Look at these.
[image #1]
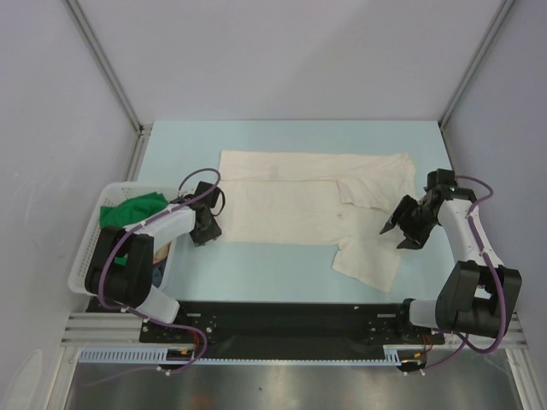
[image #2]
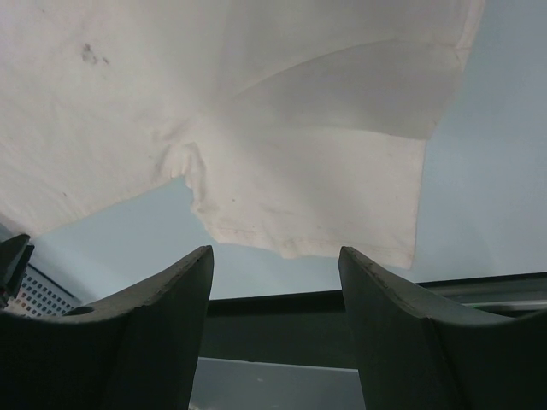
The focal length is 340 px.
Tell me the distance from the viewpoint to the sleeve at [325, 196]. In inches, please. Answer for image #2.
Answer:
roughly 10.3 inches
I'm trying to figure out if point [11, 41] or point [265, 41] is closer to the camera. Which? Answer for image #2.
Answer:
point [265, 41]
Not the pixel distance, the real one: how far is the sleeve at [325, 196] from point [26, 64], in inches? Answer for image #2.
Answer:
roughly 10.4 inches
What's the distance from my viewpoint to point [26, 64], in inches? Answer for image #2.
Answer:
roughly 10.5 inches
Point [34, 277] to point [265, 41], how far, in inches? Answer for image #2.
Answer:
roughly 22.9 inches
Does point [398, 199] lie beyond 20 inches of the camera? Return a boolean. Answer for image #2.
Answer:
false
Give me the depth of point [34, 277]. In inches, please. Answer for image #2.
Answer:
roughly 21.6 inches
